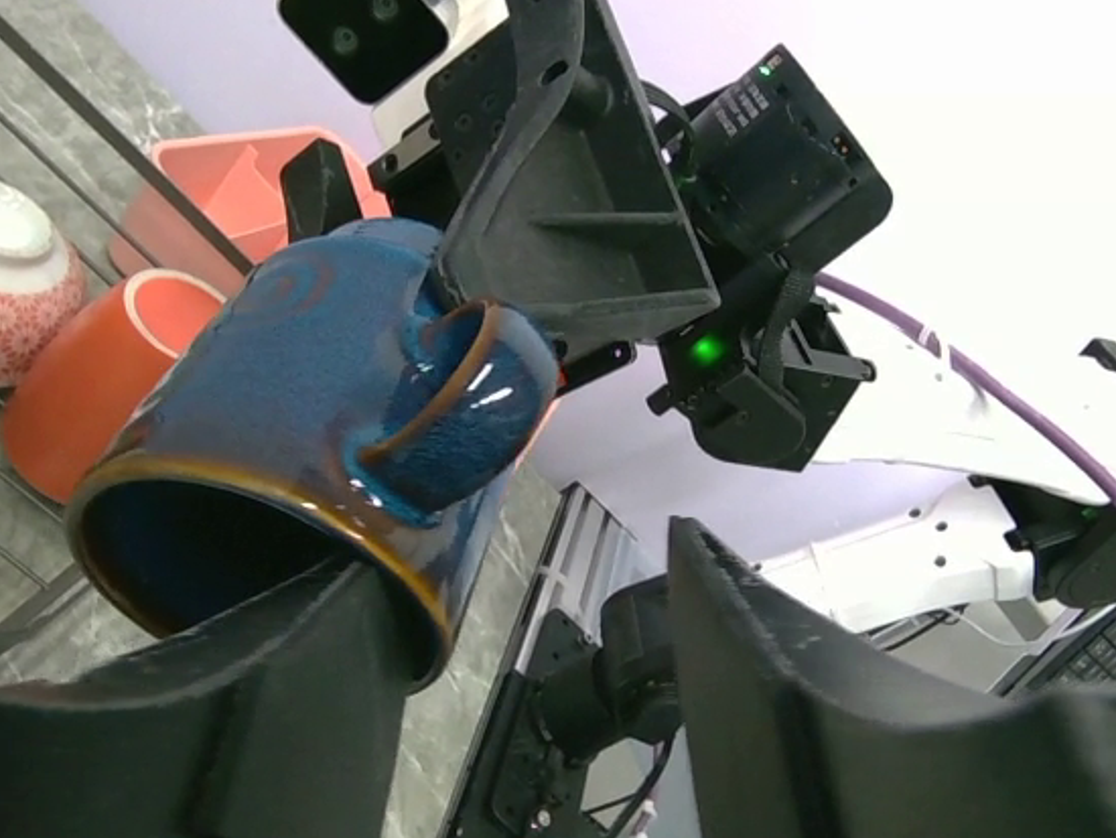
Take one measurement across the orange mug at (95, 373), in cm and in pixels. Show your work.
Real size: about 12.0 cm
Edge pixels: (17, 472), (176, 272)
Size in the image = sqrt((176 - 17)^2 + (472 - 272)^2) = 256 px
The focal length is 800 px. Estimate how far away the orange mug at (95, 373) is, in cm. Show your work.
Distance from the camera = focal length * real size / size in the image = 800 * 12.0 / 256 = 37.5 cm
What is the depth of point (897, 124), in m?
0.624
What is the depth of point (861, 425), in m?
0.351
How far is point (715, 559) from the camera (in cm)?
11.5
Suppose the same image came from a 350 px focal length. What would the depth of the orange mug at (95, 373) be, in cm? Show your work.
Distance from the camera = focal length * real size / size in the image = 350 * 12.0 / 256 = 16.4 cm
